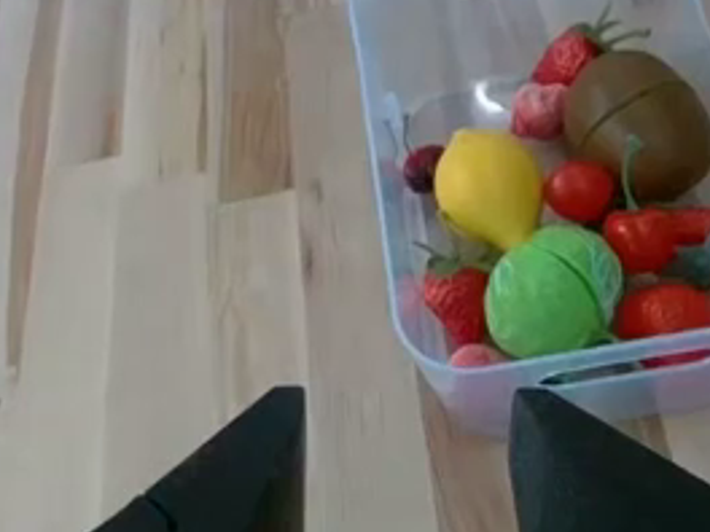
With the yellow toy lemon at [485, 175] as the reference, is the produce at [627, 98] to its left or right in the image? Right
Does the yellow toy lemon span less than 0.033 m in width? No
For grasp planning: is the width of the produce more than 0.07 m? No
